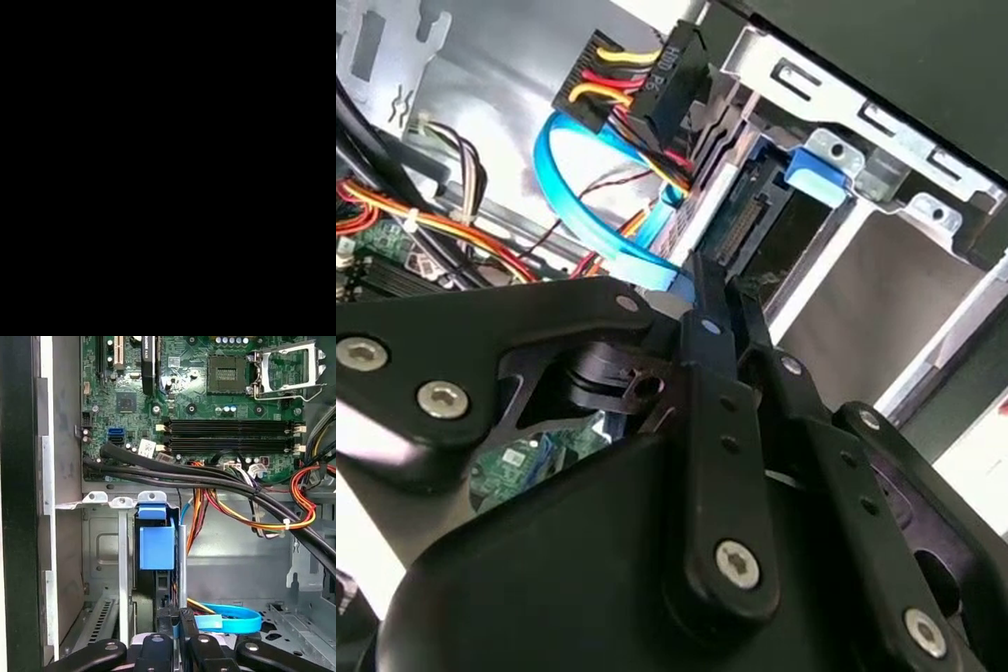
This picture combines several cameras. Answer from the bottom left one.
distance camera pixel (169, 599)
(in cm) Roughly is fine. 18 centimetres
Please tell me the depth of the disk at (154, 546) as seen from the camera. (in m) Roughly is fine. 0.17 metres
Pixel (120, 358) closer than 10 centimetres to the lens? no
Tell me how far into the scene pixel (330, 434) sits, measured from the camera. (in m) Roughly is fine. 0.32 metres
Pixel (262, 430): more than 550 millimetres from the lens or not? no
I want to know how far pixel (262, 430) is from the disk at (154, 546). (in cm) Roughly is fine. 21 centimetres
